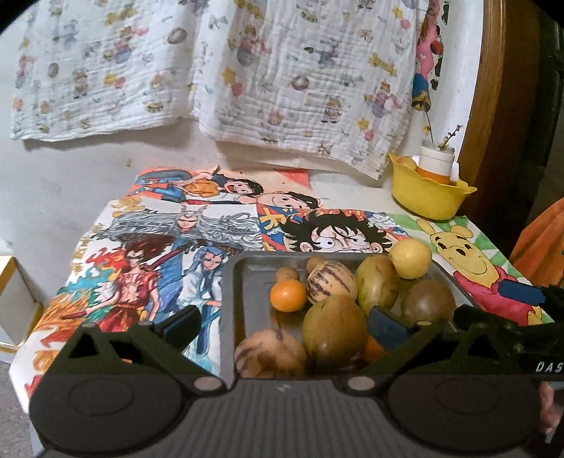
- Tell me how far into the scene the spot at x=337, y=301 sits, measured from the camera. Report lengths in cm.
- around 20.0 cm
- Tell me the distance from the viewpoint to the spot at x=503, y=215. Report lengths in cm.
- around 56.6 cm
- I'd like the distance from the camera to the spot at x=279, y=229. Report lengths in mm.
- around 389 mm
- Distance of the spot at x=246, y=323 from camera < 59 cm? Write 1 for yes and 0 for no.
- 1
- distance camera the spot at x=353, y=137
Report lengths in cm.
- around 52.1 cm
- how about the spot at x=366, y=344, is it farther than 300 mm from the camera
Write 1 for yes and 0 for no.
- 0
